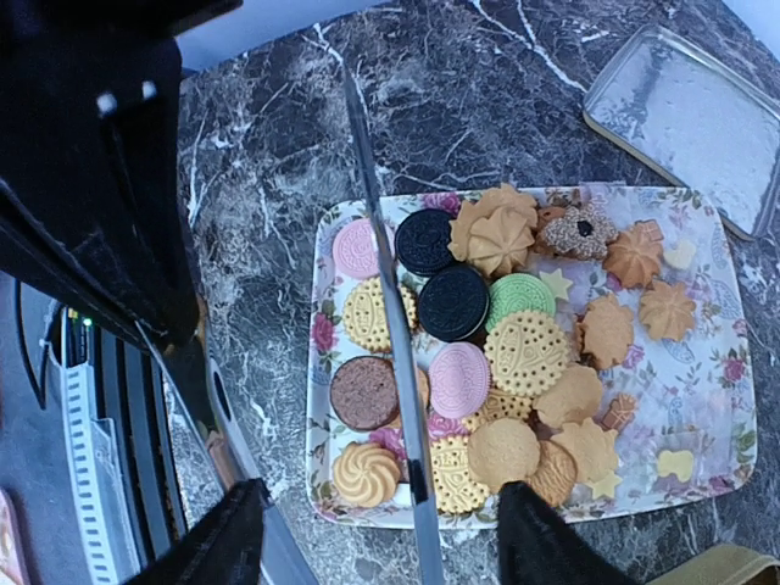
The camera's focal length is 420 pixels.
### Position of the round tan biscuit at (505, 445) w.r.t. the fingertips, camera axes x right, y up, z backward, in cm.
[6.8, -3.0, -11.5]

